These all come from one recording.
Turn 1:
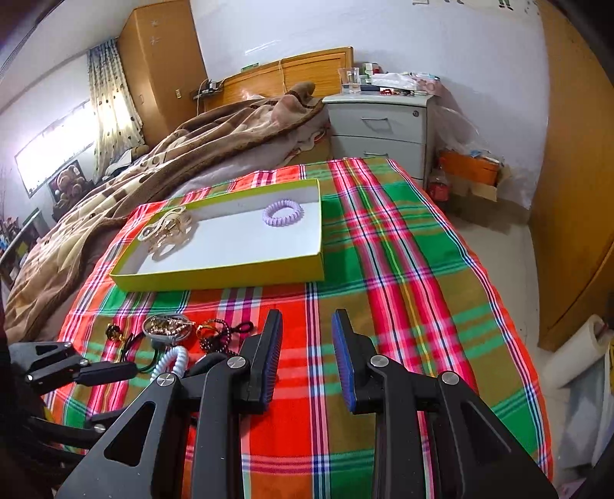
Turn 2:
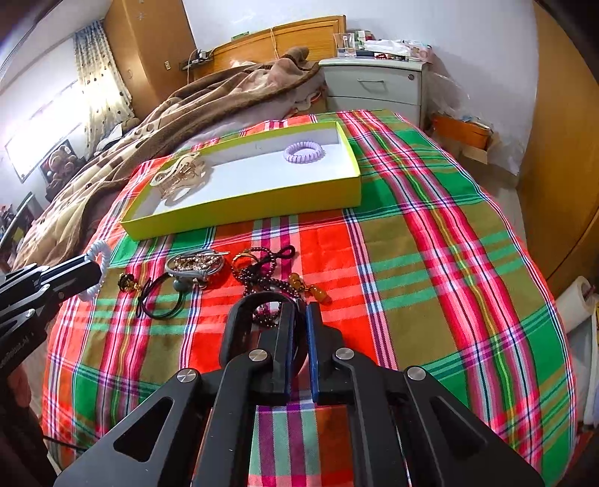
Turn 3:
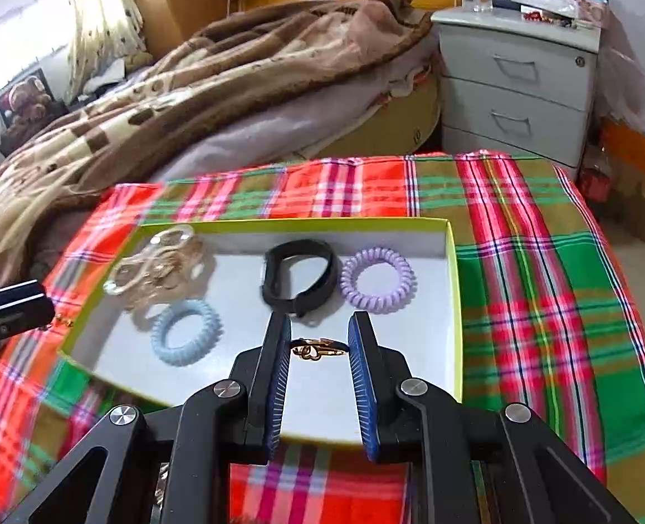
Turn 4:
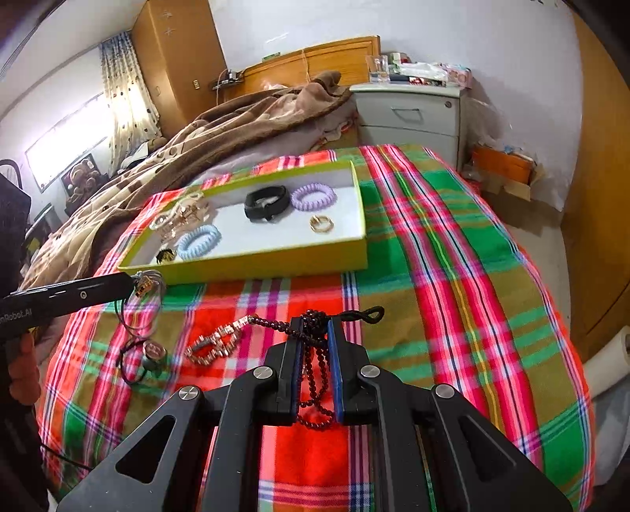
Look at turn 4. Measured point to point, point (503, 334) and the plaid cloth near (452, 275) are 2.4 in apart.
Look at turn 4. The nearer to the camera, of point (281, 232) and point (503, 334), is point (503, 334).
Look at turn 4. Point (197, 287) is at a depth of 8.5 in.
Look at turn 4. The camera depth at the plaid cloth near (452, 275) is 6.5 in.
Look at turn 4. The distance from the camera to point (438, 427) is 2.1 in.
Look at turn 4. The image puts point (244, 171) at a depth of 15.7 in.
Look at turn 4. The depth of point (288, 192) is 11.1 in.
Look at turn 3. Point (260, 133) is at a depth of 22.0 in.
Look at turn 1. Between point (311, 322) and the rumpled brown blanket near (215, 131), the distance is 45.1 in.
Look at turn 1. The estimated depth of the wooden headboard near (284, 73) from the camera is 44.9 in.
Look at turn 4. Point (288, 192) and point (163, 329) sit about 8.1 in from each other.
